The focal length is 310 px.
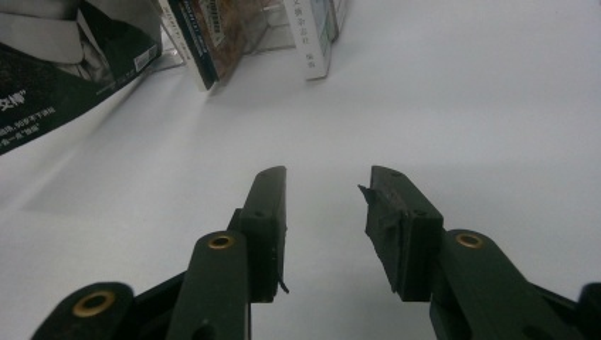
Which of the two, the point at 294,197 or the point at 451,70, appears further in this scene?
the point at 451,70

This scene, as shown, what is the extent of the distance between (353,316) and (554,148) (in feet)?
0.399

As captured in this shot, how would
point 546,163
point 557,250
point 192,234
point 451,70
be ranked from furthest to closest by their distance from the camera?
1. point 451,70
2. point 192,234
3. point 546,163
4. point 557,250

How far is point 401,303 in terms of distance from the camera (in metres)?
0.120

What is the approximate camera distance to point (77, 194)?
229 mm

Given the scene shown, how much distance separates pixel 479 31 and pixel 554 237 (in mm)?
159

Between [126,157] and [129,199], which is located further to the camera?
[126,157]

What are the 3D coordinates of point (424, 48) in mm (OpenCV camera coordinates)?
(89, -88, 221)

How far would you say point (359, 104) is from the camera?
0.203 metres

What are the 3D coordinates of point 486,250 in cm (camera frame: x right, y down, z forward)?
(4.0, 1.7, 6.5)

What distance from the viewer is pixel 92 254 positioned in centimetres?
18.4

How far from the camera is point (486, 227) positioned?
0.129 meters

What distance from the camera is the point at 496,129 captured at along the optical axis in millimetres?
159

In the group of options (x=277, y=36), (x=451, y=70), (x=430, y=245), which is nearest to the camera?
(x=430, y=245)

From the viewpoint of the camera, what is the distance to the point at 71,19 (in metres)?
0.236

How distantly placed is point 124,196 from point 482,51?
26.0 cm

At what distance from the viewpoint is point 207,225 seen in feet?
0.568

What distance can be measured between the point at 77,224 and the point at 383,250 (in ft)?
0.695

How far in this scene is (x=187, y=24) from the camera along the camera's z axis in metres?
0.220

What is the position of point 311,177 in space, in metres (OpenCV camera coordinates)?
(0.006, 0.004, 0.174)

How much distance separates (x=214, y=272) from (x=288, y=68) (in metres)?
0.223

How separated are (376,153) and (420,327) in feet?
0.293
